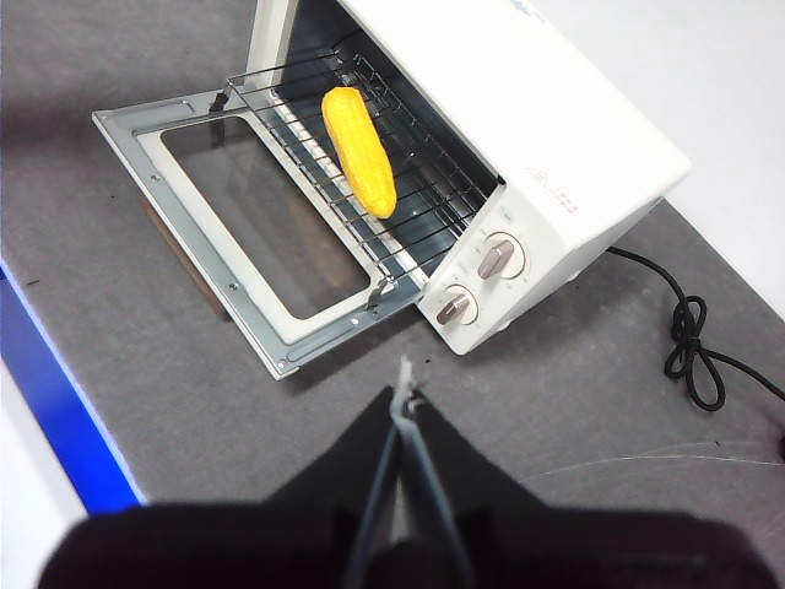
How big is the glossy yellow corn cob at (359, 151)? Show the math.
True size ~ 12.6 cm
Edge pixels: (333, 90), (387, 216)
Size in pixels = sqrt((387 - 333)**2 + (216 - 90)**2) = 137 px
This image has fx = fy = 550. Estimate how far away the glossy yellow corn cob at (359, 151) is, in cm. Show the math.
Depth = focal length * true size / size in pixels = 550 * 12.6 / 137 = 50.6 cm
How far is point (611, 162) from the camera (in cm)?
44.3
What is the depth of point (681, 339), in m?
0.654
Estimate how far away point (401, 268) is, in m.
0.524
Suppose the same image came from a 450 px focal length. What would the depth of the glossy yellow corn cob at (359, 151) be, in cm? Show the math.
Depth = focal length * true size / size in pixels = 450 * 12.6 / 137 = 41.4 cm
